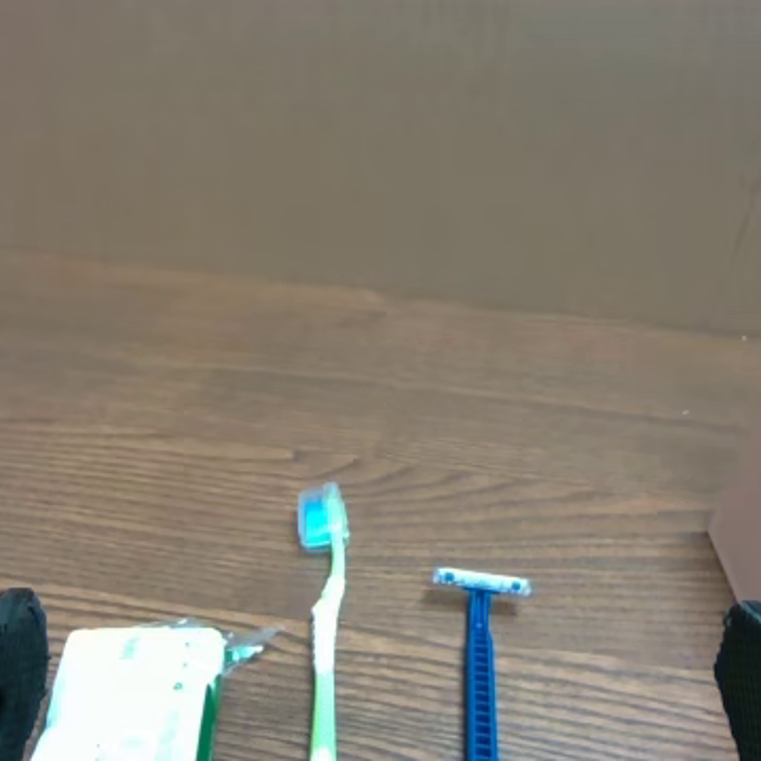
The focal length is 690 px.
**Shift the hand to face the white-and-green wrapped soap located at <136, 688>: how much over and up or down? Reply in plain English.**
8.7 centimeters left and 12.6 centimeters down should do it.

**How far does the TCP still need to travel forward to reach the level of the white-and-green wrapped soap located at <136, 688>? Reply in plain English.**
9.4 centimeters.

